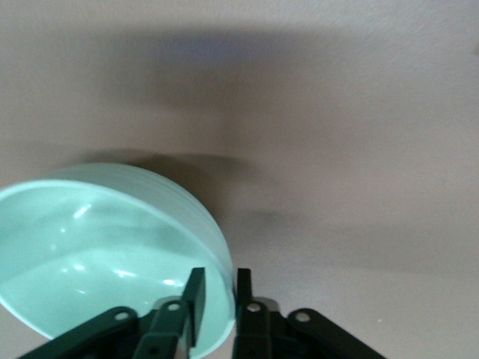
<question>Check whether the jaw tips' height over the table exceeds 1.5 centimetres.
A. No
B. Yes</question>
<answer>B. Yes</answer>
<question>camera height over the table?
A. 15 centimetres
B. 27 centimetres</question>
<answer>A. 15 centimetres</answer>
